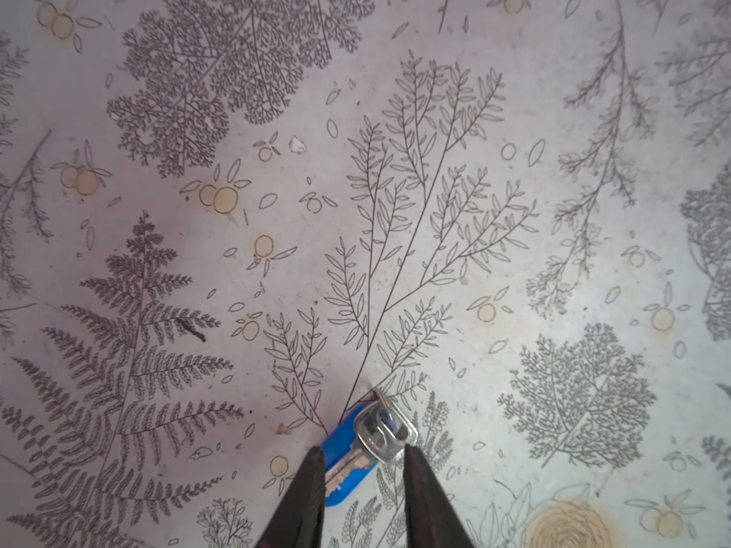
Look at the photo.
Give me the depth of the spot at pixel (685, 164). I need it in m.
It's 0.126 metres away.
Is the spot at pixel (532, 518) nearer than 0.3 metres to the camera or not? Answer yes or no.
yes
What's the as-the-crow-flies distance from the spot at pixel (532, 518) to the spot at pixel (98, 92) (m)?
About 0.250 metres apart.
